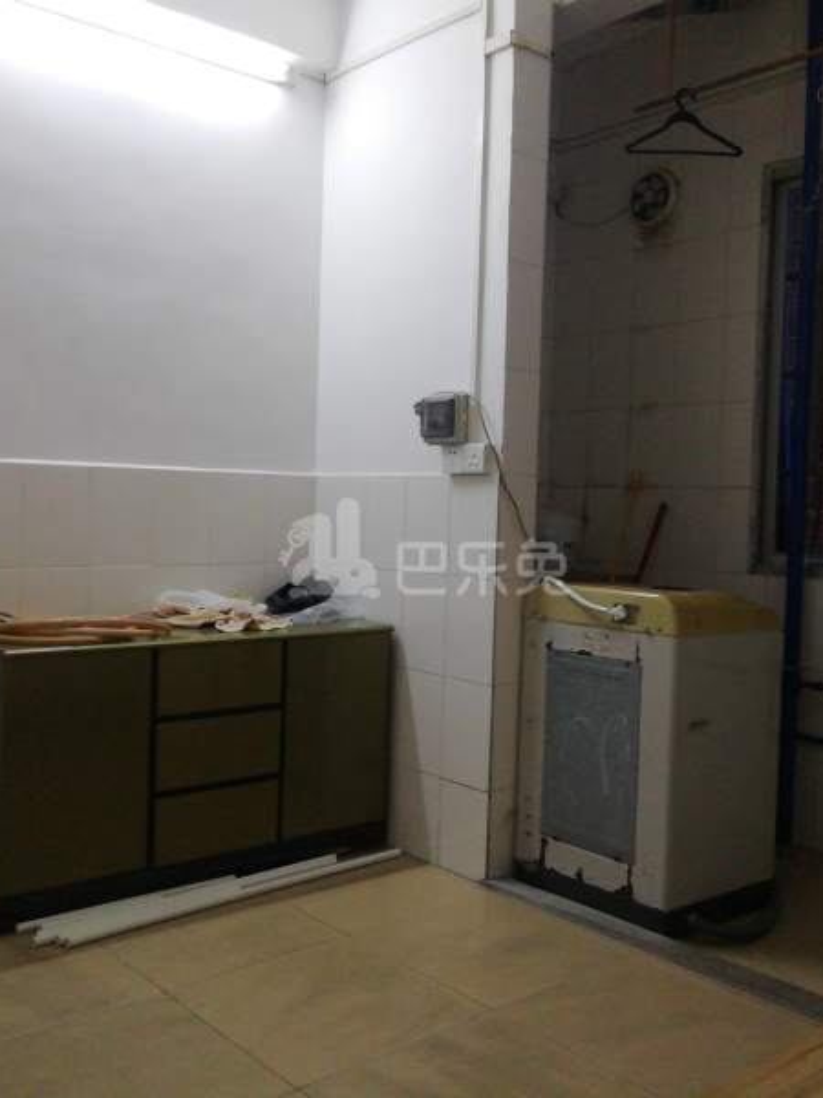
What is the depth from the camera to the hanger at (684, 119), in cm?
372.0
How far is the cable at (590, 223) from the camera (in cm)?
433.6
